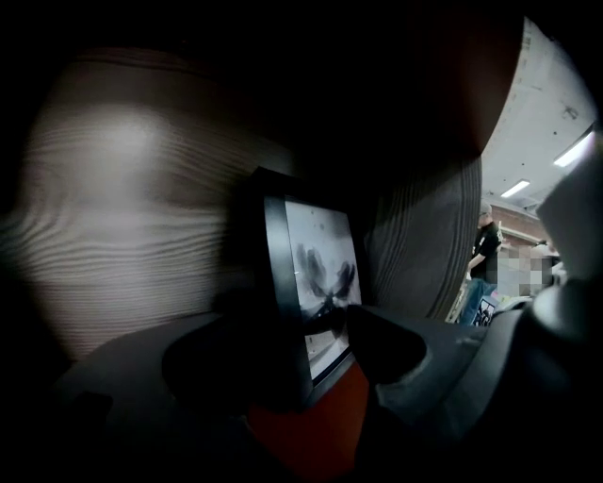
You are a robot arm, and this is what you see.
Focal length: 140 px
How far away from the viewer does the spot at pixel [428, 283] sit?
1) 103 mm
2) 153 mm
1
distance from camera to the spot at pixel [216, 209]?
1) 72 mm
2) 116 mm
1
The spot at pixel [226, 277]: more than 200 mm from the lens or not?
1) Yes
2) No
2
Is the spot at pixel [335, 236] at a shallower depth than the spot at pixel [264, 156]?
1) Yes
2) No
2
